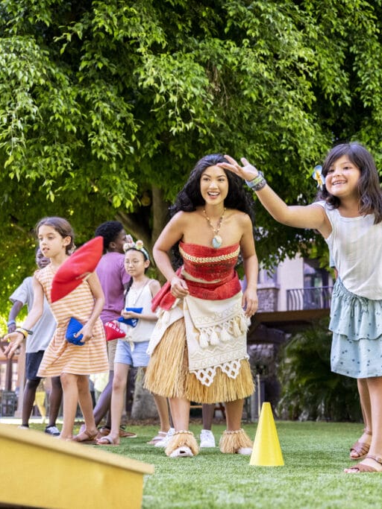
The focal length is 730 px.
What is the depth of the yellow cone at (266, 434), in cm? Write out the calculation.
Edges: (266, 401), (265, 466)
Physical size ≈ 34.1 cm
Apparent size = sqrt((266 - 265)^2 + (466 - 401)^2) = 65 px
Distance = focal length * physical size / apparent size = 730 * 34.1 / 65 = 383.0 cm
